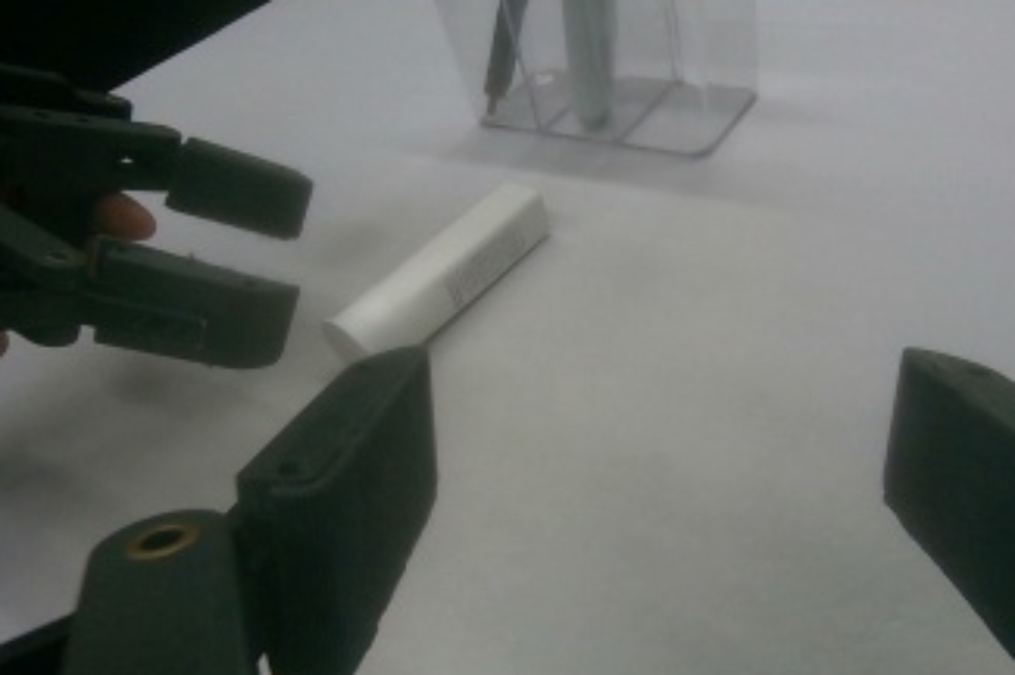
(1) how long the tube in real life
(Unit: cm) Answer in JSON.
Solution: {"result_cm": 9.1}
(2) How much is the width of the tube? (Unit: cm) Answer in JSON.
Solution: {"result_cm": 2.5}
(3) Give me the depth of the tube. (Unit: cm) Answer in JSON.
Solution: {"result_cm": 22.7}
